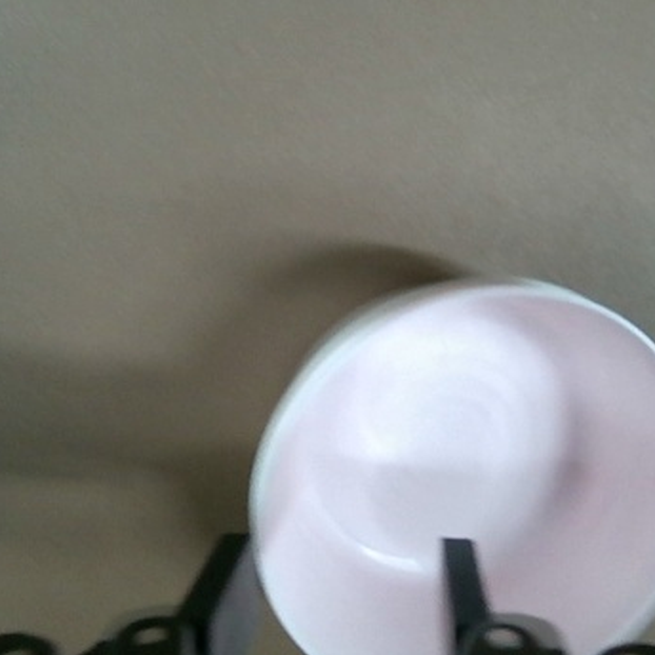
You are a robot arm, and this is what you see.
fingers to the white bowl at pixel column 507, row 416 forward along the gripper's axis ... 6.1 centimeters
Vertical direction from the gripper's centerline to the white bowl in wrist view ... Up
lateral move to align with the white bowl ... Right by 4.5 centimeters
